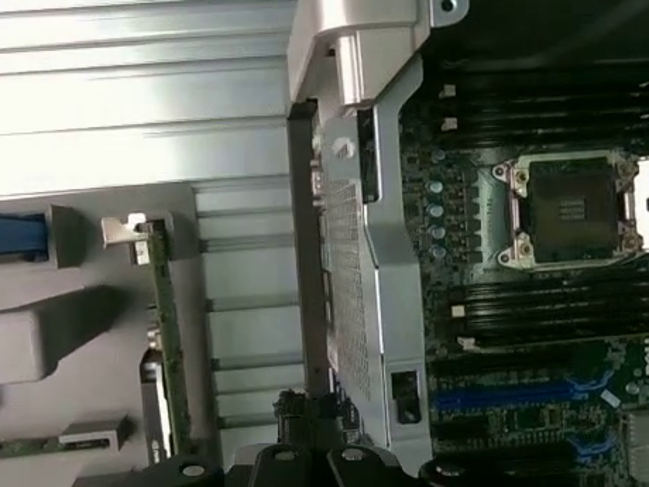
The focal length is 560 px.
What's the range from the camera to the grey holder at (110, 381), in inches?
Roughly 13.9 in.
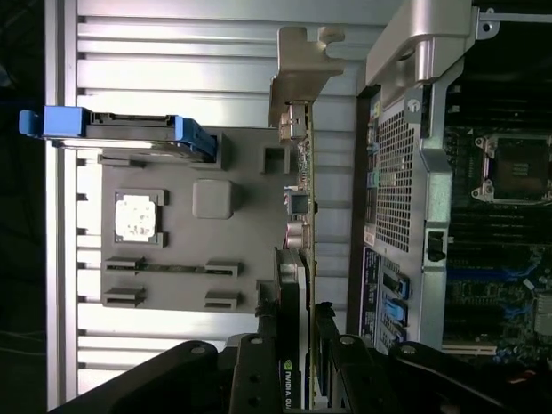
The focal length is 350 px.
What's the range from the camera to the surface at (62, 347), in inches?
Roughly 16.2 in.
